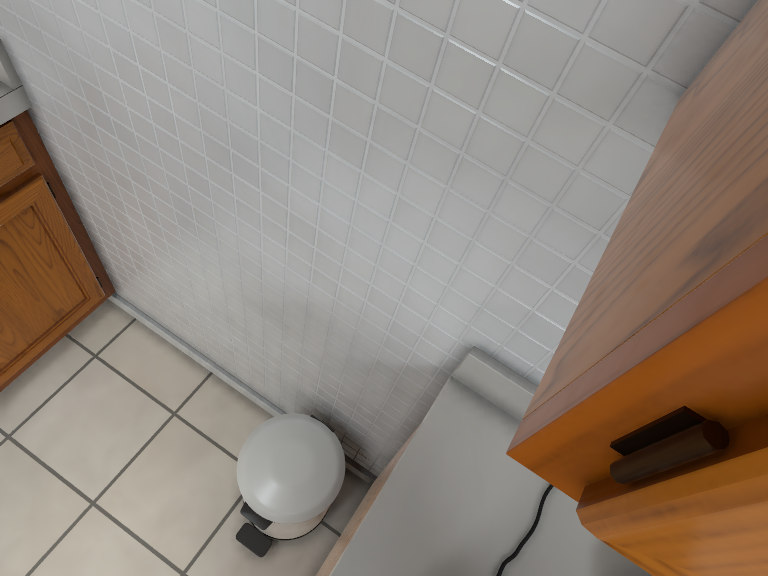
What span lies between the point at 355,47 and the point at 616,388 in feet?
1.539

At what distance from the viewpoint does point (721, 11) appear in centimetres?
35.6

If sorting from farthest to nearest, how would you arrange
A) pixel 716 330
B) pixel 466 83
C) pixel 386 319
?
pixel 386 319
pixel 466 83
pixel 716 330

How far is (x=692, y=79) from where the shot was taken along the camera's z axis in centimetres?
39.3

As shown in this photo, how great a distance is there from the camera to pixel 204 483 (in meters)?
1.530

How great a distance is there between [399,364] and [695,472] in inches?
32.65

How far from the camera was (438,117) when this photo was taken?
0.542 meters

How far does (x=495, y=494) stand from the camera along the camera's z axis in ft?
2.559

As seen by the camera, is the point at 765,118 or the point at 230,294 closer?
the point at 765,118

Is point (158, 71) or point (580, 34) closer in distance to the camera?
point (580, 34)

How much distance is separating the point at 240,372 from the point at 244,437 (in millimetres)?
204

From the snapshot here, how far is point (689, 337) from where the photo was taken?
137mm

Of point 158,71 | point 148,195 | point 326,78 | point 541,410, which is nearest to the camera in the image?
point 541,410

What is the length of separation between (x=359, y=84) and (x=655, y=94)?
0.288 meters

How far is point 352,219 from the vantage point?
745 mm

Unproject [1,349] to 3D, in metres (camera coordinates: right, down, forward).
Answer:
(-0.978, 0.157, 1.377)

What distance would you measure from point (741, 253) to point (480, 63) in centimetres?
39.0

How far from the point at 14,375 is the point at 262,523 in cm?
86.5

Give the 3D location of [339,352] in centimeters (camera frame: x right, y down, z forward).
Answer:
(-9.0, 13.0, 108.6)

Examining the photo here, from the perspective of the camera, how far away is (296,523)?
119.9 centimetres

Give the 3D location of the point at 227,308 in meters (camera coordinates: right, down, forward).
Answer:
(-0.367, 0.048, 1.262)

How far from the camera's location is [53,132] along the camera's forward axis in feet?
3.580

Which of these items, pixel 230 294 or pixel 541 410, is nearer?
pixel 541 410
